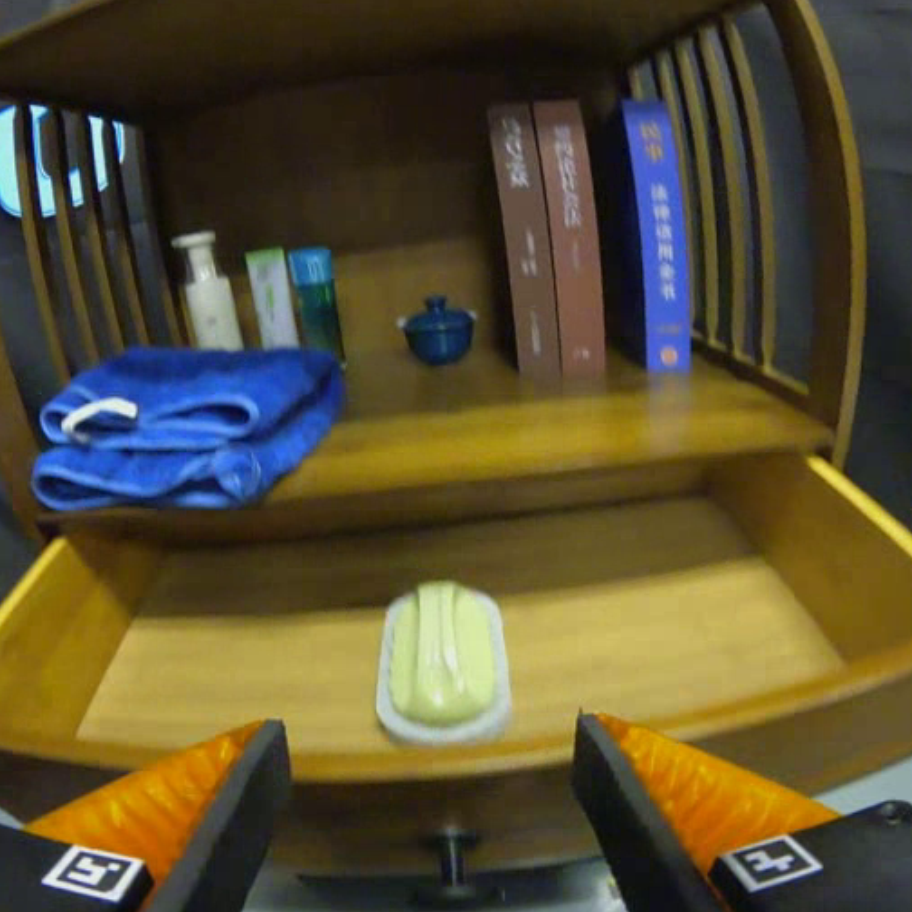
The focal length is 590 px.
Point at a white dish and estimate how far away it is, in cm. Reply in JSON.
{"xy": [440, 661], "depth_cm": 31.4}
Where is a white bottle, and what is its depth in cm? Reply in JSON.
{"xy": [207, 294], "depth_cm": 48.6}
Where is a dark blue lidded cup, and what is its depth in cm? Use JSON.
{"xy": [440, 330], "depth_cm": 49.7}
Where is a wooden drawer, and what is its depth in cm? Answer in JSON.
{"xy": [817, 541], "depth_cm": 31.1}
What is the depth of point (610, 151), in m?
0.398
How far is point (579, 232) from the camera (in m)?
0.413
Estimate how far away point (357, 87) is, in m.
0.478
